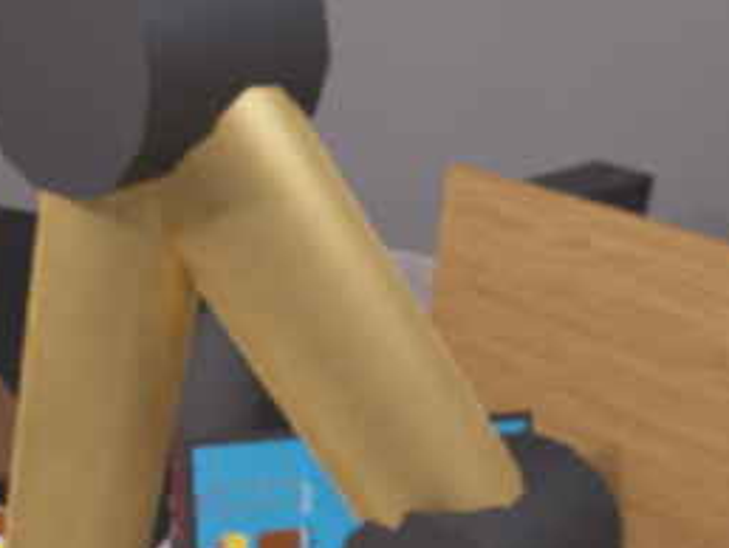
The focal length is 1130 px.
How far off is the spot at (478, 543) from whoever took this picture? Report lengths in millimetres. 413 mm
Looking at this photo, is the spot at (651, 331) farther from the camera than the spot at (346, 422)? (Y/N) Y
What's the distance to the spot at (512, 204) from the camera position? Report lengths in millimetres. 1306 mm
